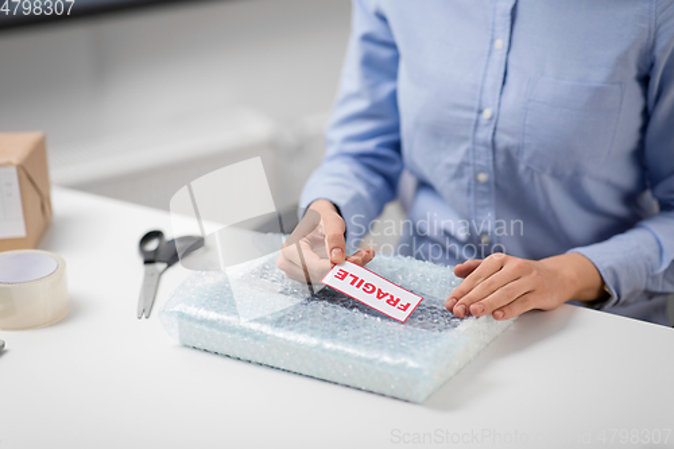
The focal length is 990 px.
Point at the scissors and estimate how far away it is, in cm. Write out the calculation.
Location: (159, 263)
Endpoints: (138, 317), (178, 237)
Span in the image = √((178 - 138)² + (317 - 237)²) = 89 px
Real span ≈ 10.2 cm
Depth = focal length × real span / span in the image = 990 × 10.2 / 89 = 113.5 cm
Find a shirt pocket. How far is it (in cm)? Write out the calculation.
Location: (569, 126)
Endpoints: (525, 163), (619, 82)
Span in the image = √((619 - 525)² + (163 - 82)²) = 124 px
Real span ≈ 14.4 cm
Depth = focal length × real span / span in the image = 990 × 14.4 / 124 = 115.0 cm
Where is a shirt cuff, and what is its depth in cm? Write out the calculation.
Location: (623, 264)
Endpoints: (601, 308), (642, 228)
Span in the image = √((642 - 601)² + (308 - 228)²) = 90 px
Real span ≈ 10.1 cm
Depth = focal length × real span / span in the image = 990 × 10.1 / 90 = 111.1 cm
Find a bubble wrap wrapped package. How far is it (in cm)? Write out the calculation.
Location: (332, 328)
Endpoints: (162, 309), (496, 336)
Span in the image = √((496 - 162)² + (336 - 309)²) = 335 px
Real span ≈ 31.9 cm
Depth = focal length × real span / span in the image = 990 × 31.9 / 335 = 94.3 cm
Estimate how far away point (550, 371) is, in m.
0.943
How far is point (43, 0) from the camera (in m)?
1.614
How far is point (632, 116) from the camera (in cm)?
115.0
